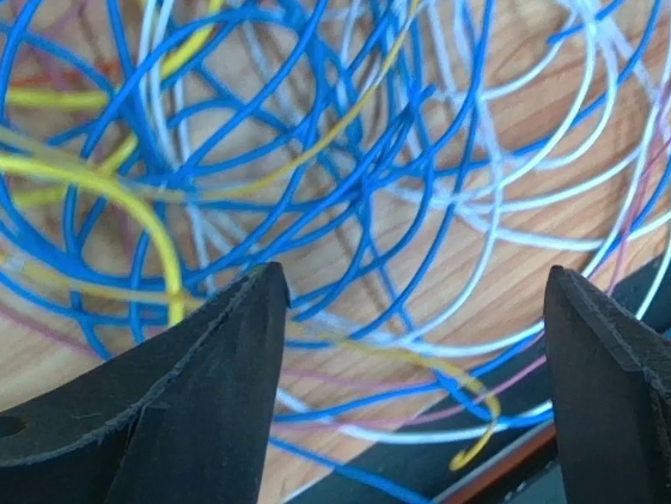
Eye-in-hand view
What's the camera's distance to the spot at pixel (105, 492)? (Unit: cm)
The depth is 6.9 centimeters.
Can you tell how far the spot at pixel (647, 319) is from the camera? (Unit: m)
Its depth is about 0.248 meters.
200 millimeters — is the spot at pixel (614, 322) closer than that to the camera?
Yes
